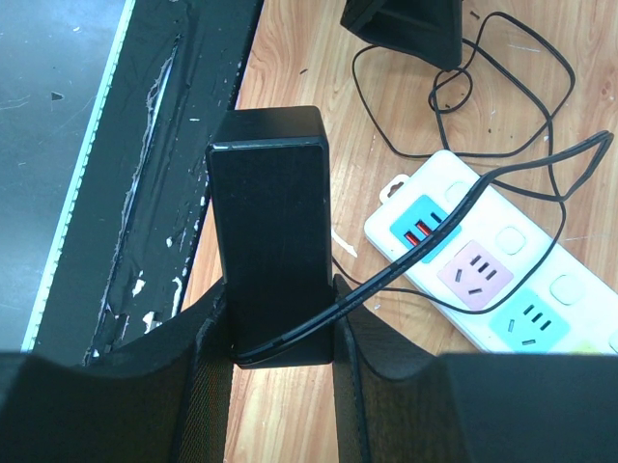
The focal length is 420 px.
Q: Need to know the nearer one: the surface at column 206, row 20 or the surface at column 592, row 256.
A: surface at column 592, row 256
Q: Need to know the nearer one: the surface at column 35, row 235 or the surface at column 425, row 336.
A: surface at column 425, row 336
Q: Need to know the nearer one: the surface at column 217, row 179 or the surface at column 94, row 195.
A: surface at column 217, row 179
Q: How much distance lies between the surface at column 592, row 256 and the surface at column 425, row 336, point to point in millimeters?
A: 122
Q: is the surface at column 480, row 345 closer than 130 millimeters to the camera
True or false?
A: False
